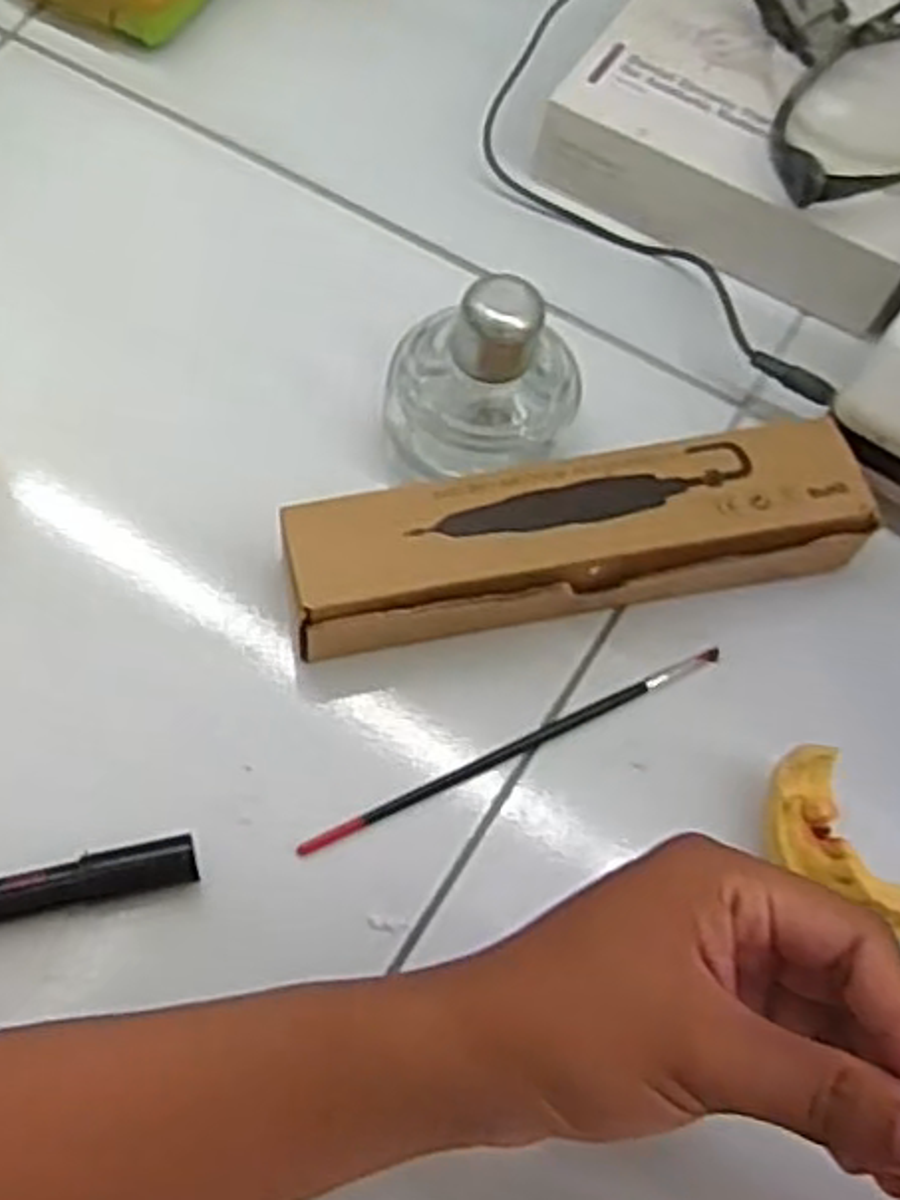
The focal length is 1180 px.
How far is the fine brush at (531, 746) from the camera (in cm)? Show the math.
Edges: (296, 855), (718, 652)
Actual size across the view ≈ 17.2 cm
Apparent size = √((718 − 296)² + (855 − 652)²) = 468 px
Depth = focal length × actual size / apparent size = 1180 × 17.2 / 468 = 43.4 cm
